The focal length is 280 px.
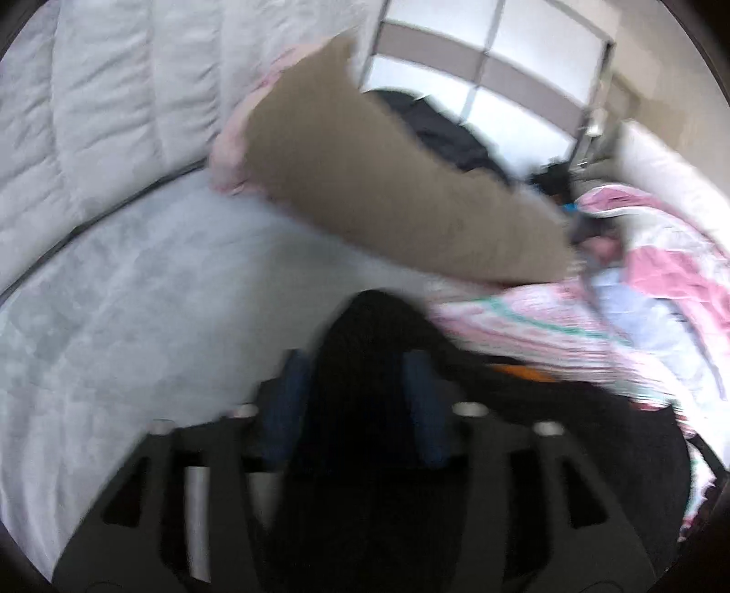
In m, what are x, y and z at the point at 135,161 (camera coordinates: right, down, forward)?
(-0.266, -0.161, 0.224)

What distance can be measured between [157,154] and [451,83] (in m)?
2.027

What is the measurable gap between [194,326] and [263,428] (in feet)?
0.545

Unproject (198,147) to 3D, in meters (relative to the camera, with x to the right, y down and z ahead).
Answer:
(-0.236, -0.219, 0.317)

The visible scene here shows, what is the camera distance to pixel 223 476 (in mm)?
52

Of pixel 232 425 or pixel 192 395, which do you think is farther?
pixel 192 395

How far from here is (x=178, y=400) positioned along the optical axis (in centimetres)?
15.8

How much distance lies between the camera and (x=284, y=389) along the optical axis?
9.1 centimetres

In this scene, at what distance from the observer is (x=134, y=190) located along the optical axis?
0.783ft

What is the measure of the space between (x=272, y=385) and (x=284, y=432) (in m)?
0.022

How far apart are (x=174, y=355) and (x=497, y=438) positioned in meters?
0.214

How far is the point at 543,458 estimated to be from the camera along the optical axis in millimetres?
53

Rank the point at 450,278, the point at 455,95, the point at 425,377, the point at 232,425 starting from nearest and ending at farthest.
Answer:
the point at 232,425, the point at 425,377, the point at 450,278, the point at 455,95

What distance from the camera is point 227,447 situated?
0.063 metres

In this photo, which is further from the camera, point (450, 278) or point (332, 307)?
point (450, 278)

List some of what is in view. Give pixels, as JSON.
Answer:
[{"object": "brown cushion", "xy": [388, 182]}, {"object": "grey quilted headboard", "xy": [114, 91]}, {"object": "large black garment", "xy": [374, 319]}, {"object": "wardrobe", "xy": [502, 68]}]

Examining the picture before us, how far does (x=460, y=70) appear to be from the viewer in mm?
1404

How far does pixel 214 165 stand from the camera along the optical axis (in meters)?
0.308
